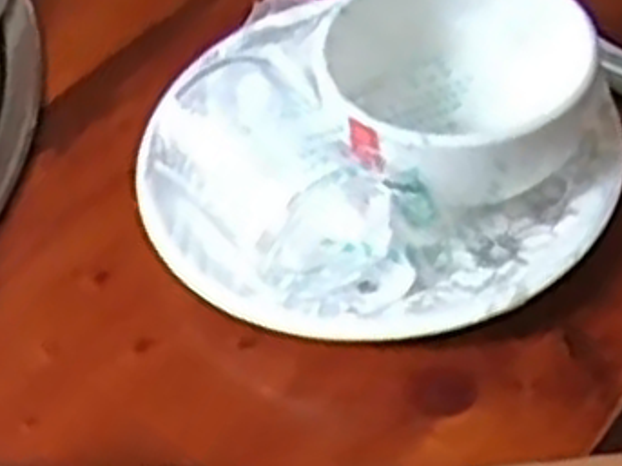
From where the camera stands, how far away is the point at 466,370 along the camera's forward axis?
395 mm

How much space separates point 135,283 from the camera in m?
0.429

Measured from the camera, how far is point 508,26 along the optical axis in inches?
16.45

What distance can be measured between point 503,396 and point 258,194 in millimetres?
98

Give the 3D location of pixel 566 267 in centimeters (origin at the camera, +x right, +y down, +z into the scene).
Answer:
(8.1, 1.1, 39.2)

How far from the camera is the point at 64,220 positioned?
17.98 inches

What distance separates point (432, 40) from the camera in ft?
1.354

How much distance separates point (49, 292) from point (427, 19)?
158 mm

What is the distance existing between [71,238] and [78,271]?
0.016 m

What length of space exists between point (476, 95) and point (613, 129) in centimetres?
6.0

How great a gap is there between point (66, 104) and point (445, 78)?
17.1 cm

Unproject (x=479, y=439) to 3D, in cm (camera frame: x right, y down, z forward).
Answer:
(5.1, 6.3, 38.0)

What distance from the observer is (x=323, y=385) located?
0.401m

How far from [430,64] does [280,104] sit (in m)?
0.051

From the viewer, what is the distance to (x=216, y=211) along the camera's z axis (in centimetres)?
40.0

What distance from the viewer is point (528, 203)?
423mm

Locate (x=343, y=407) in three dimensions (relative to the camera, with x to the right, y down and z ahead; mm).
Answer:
(10, 54, 392)

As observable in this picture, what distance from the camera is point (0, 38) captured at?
517mm

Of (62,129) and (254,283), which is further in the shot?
(62,129)
